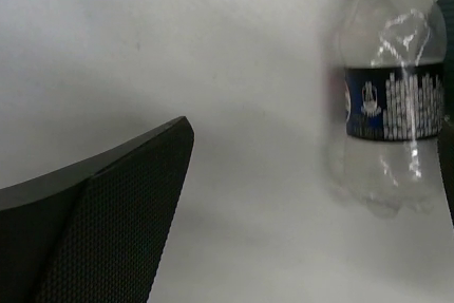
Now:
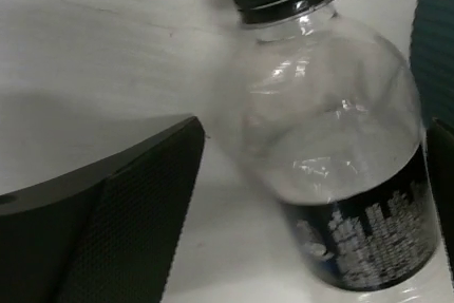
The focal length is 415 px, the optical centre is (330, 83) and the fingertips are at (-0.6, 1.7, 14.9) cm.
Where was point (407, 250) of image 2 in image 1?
[426, 120]
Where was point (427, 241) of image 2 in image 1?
[437, 121]
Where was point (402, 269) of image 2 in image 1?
[421, 132]
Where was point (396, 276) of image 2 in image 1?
[416, 135]
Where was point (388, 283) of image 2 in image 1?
[409, 138]
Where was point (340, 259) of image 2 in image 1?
[385, 113]
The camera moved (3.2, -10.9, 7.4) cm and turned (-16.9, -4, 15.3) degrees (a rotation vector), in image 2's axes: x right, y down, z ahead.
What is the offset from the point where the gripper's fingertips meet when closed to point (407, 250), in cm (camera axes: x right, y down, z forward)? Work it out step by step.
Match in image 1: (426, 120)
Lens distortion: small
Without the rotation = (426, 120) rotated by (16.9, 4, -15.3) degrees = (450, -35)
Shift in y = -35 - 250 = -285 px
Pixels from centre = -35 - 83 = -118 px
Depth = (focal length × move down - pixels from centre × move ahead) / shift = (415 × (-10.9) - (-118) × 7.4) / (-285) = (-4523.5 - (-873.2)) / (-285) = -3650.3 / (-285) = 12.8 cm
Right of the camera = (x - centre x) × depth / focal length = (407 - 330) × 12.8 / 415 = 2.4 cm
Down from the camera = (y - centre y) × depth / focal length = (250 - 83) × 12.8 / 415 = 5.2 cm
Offset = (right, down, depth) - fingertips = (2.4, 5.2, 12.8) - (-0.6, 1.7, 14.9) = (3.0, 3.5, -2.1) cm
Would closing now pinch that exact spot? maybe
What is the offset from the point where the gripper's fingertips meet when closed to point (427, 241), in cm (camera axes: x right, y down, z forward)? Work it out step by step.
Match in image 1: (437, 121)
Lens distortion: small
Without the rotation = (437, 121) rotated by (16.9, 4, -15.3) degrees = (462, -37)
Shift in y = -37 - 241 = -278 px
Pixels from centre = -37 - 83 = -120 px
Depth = (focal length × move down - pixels from centre × move ahead) / shift = (415 × (-10.9) - (-120) × 7.4) / (-278) = (-4523.5 - (-888)) / (-278) = -3635.5 / (-278) = 13.1 cm
Right of the camera = (x - centre x) × depth / focal length = (427 - 330) × 13.1 / 415 = 3.1 cm
Down from the camera = (y - centre y) × depth / focal length = (241 - 83) × 13.1 / 415 = 5.0 cm
Offset = (right, down, depth) - fingertips = (3.1, 5.0, 13.1) - (-0.6, 1.7, 14.9) = (3.7, 3.3, -1.8) cm
Would closing now pinch that exact spot? maybe
